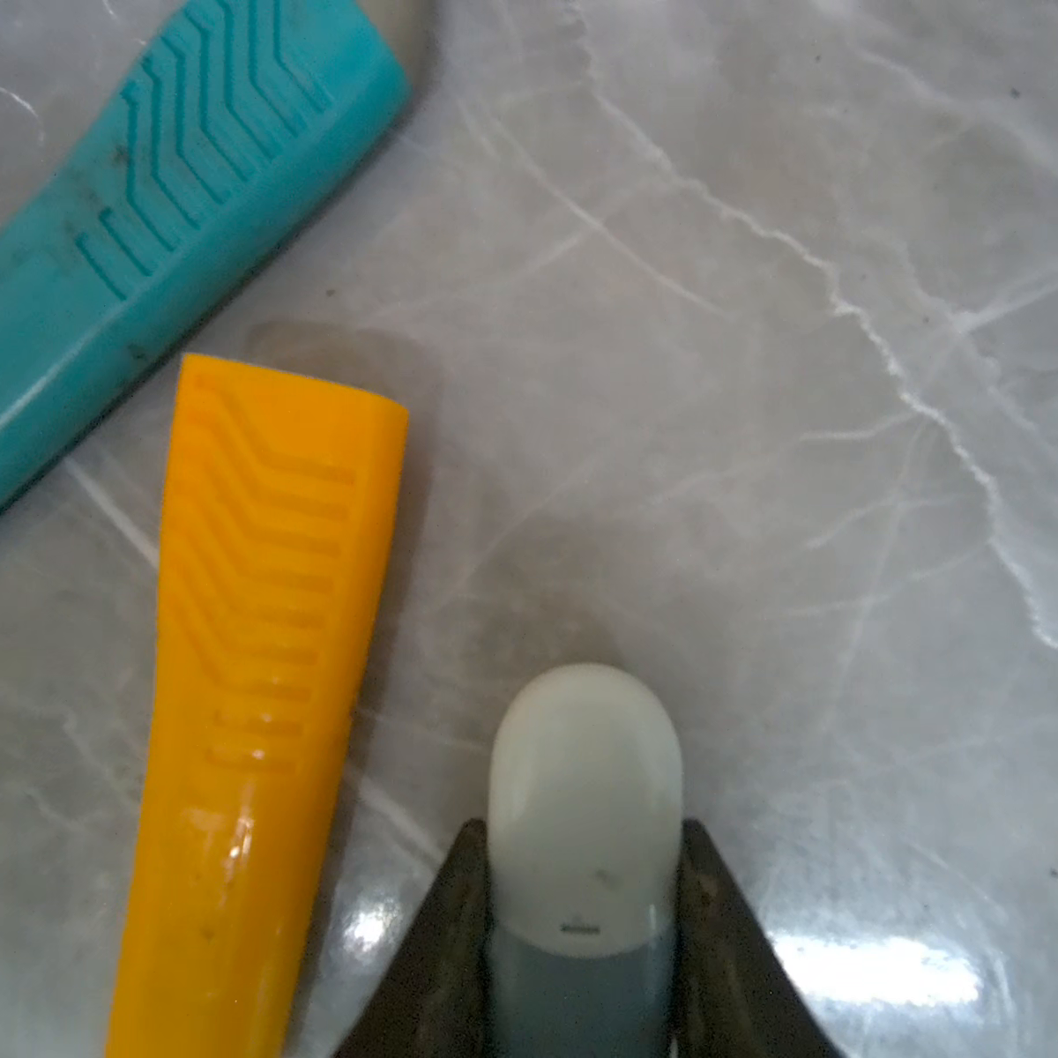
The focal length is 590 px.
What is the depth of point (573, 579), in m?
0.100
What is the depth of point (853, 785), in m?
0.098
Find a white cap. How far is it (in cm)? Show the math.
Position in the image: (584, 773)
Edge pixels: (488, 811), (681, 811)
Size in pixels = 681 - 488 = 193 px
Actual size: about 2.7 cm
Depth = focal length * actual size / size in pixels = 590 * 2.7 / 193 = 8.3 cm
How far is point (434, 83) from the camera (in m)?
0.105
